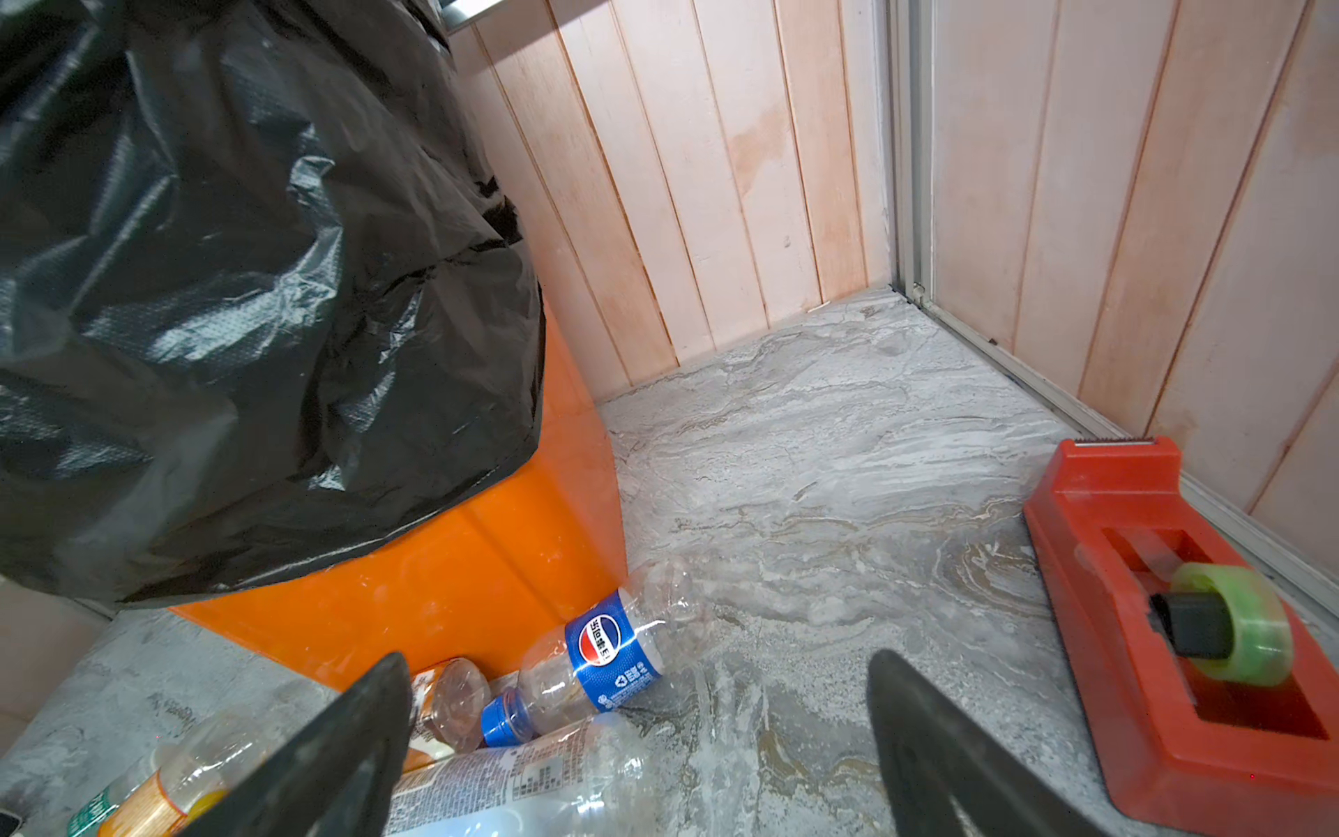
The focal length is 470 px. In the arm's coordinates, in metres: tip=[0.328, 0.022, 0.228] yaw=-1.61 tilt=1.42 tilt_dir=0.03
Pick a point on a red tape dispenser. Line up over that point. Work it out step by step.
Red tape dispenser: pixel (1160, 616)
Spot straight below the gripper: below the image
Gap right in the image ≈ 0.166 m
Gap up in the image ≈ 0.058 m
Image right, in the arm's axes = (cos(yaw), sin(yaw)) = (cos(-1.61), sin(-1.61)) = (-0.039, -0.999)
Image up, in the arm's axes = (-sin(yaw), cos(yaw)) = (0.999, -0.039)
Move = gap right · image right + gap up · image up = 0.166 · (-0.039, -0.999) + 0.058 · (0.999, -0.039) = (0.051, -0.168) m
New position = tip + move = (0.328, 0.022) + (0.051, -0.168) = (0.379, -0.146) m
Length of the move = √(0.051² + (-0.168)²) = 0.176 m
Lined up before the move (within 0.02 m)? 0.176 ≥ 0.02, so no
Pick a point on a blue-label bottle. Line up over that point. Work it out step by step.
Blue-label bottle: pixel (616, 646)
Spot straight below the gripper: below the image
Gap right in the image ≈ -0.076 m
Gap up in the image ≈ 0.100 m
Image right, in the arm's axes = (cos(yaw), sin(yaw)) = (cos(-1.61), sin(-1.61)) = (-0.039, -0.999)
Image up, in the arm's axes = (-sin(yaw), cos(yaw)) = (0.999, -0.039)
Move = gap right · image right + gap up · image up = -0.076 · (-0.039, -0.999) + 0.100 · (0.999, -0.039) = (0.103, 0.072) m
New position = tip + move = (0.328, 0.022) + (0.103, 0.072) = (0.431, 0.094) m
Length of the move = √(0.103² + 0.072²) = 0.126 m
Lined up before the move (within 0.02 m)? 0.126 ≥ 0.02, so no
